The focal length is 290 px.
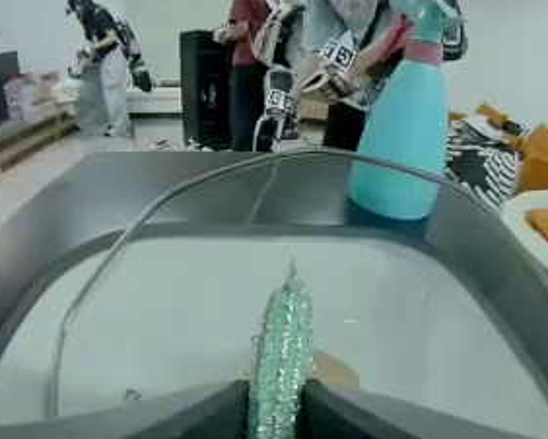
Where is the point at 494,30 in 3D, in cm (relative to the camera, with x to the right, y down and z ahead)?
(255.8, -228.2, 261.9)

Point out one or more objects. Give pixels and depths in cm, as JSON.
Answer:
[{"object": "teal spray bottle", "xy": [399, 146], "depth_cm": 21.9}]

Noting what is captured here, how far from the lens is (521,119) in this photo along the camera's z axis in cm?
239.5

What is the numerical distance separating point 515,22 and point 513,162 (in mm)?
1841

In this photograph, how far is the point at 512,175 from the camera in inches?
76.77

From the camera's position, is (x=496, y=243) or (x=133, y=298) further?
(x=496, y=243)

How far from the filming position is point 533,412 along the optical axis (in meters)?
0.109

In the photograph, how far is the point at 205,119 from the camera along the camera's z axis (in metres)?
2.654

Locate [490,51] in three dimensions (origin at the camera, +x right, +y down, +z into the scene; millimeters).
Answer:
(2529, -2035, 2726)

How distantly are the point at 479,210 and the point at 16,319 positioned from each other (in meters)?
0.430

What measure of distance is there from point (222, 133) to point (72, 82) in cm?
174.8

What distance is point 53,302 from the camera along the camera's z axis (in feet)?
0.551

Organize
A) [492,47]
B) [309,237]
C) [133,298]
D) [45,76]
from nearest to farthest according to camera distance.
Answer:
[133,298]
[309,237]
[492,47]
[45,76]

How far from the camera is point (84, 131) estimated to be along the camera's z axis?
328.2cm

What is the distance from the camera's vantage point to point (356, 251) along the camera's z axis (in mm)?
224

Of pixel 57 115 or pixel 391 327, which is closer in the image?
pixel 391 327

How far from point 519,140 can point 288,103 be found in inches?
105.44

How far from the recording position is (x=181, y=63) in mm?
2396
